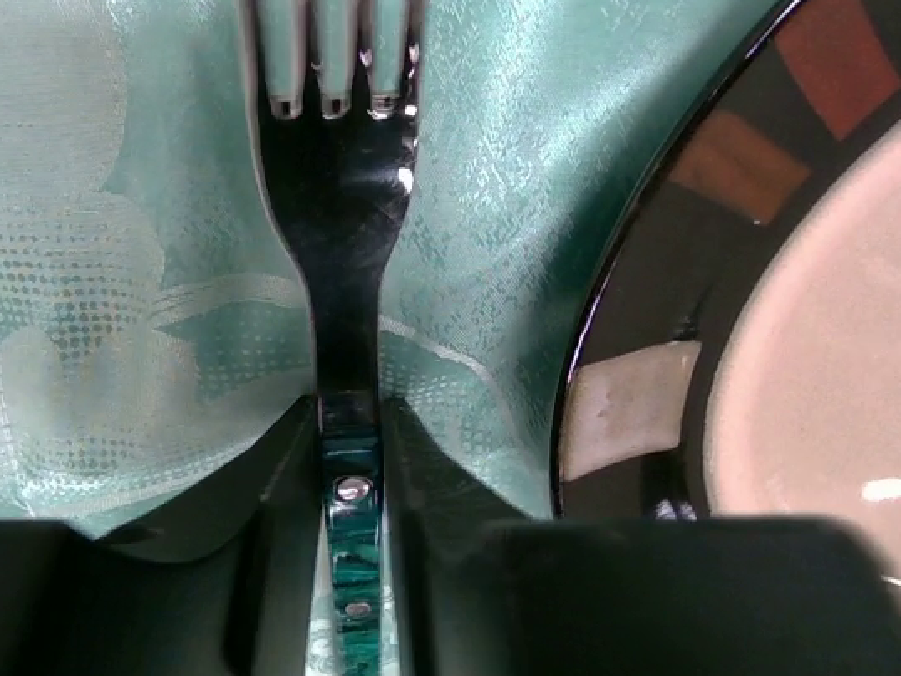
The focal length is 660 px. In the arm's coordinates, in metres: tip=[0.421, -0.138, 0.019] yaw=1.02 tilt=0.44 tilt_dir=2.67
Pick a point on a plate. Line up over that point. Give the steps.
Plate: pixel (734, 384)
Where the gripper would land: (350, 410)
Offset right in the image ≈ 0.077 m
Offset up in the image ≈ 0.016 m
Image right, in the arm's axes = (cos(yaw), sin(yaw)) = (cos(1.02), sin(1.02)) = (0.523, 0.852)
Image up, in the arm's axes = (-sin(yaw), cos(yaw)) = (-0.852, 0.523)
Move = offset right * image right + offset up * image up = 0.077 * (0.523, 0.852) + 0.016 * (-0.852, 0.523) = (0.027, 0.074) m
Goal = tip + move = (0.421, -0.138) + (0.027, 0.074) = (0.448, -0.064) m
Distance to move = sqrt(0.027^2 + 0.074^2) = 0.079 m
Lined up before moving (within 0.02 m)? 0.079 >= 0.02, so no
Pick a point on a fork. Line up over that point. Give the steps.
Fork: pixel (335, 153)
Where the gripper would land: (350, 410)
Offset right in the image ≈ 0.001 m
Offset up in the image ≈ 0.062 m
Image right, in the arm's axes = (cos(yaw), sin(yaw)) = (cos(1.02), sin(1.02)) = (0.523, 0.852)
Image up, in the arm's axes = (-sin(yaw), cos(yaw)) = (-0.852, 0.523)
Move = offset right * image right + offset up * image up = 0.001 * (0.523, 0.852) + 0.062 * (-0.852, 0.523) = (-0.052, 0.033) m
Goal = tip + move = (0.421, -0.138) + (-0.052, 0.033) = (0.369, -0.105) m
Distance to move = sqrt((-0.052)^2 + 0.033^2) = 0.062 m
Lined up before moving (within 0.02 m)? 0.062 >= 0.02, so no
